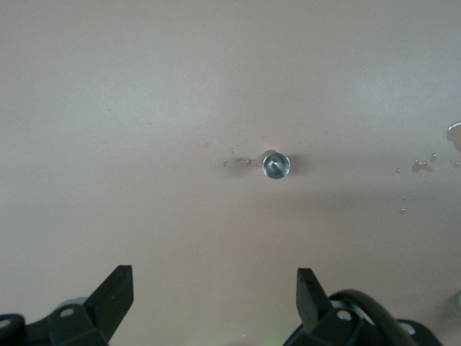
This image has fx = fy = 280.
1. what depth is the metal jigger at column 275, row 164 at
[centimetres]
50.6 cm
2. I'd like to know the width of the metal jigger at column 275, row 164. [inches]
1.9 in
